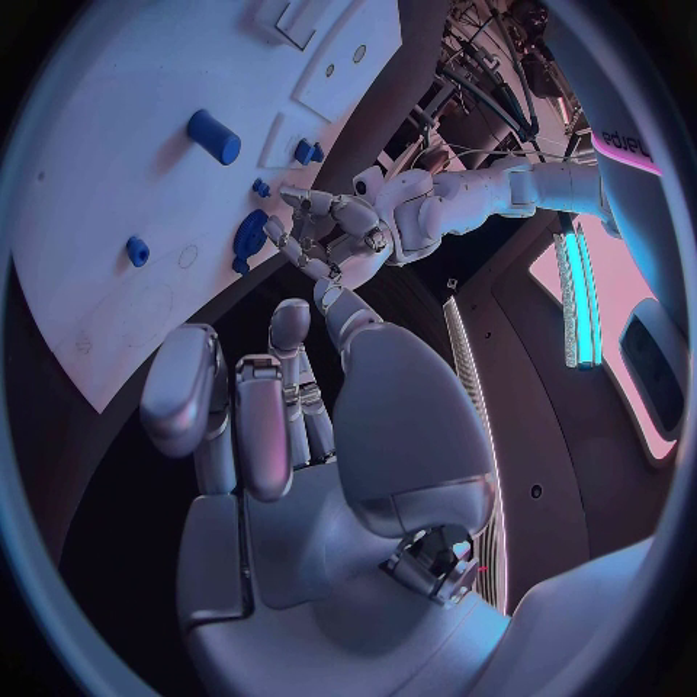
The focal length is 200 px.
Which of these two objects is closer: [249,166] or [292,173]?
[249,166]

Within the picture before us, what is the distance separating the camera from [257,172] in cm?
17.5

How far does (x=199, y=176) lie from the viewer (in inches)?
4.41

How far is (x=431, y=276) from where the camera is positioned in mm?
2936

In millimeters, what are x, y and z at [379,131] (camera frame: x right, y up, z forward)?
(102, 478, 410)

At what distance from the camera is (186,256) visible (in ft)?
0.511

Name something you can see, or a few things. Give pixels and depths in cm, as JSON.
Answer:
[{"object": "disc", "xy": [250, 234], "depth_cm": 22.7}]

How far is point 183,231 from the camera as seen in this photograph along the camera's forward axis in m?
0.133

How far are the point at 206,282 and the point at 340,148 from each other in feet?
1.053

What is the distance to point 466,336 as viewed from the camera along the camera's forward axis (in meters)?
2.404

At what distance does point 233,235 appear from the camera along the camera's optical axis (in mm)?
214

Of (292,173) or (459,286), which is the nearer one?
(292,173)

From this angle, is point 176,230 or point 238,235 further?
point 238,235

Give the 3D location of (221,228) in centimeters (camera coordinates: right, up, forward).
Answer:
(-13.9, 10.9, 18.4)

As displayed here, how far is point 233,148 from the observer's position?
0.258ft

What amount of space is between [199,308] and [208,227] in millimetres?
107

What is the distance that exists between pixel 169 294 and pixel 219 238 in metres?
0.079

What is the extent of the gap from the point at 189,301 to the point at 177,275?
0.051 m
